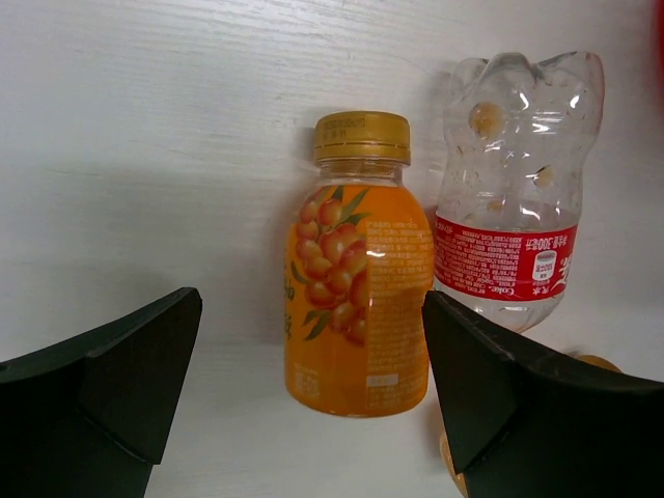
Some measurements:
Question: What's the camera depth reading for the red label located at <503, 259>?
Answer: It's roughly 16 cm from the lens.

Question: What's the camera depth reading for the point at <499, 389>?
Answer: It's roughly 8 cm from the lens.

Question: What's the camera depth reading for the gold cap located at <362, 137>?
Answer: It's roughly 15 cm from the lens.

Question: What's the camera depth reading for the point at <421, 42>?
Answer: It's roughly 18 cm from the lens.

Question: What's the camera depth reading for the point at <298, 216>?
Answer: It's roughly 16 cm from the lens.

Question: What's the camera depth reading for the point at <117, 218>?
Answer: It's roughly 18 cm from the lens.

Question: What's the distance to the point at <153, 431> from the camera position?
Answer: Looks like 11 cm.

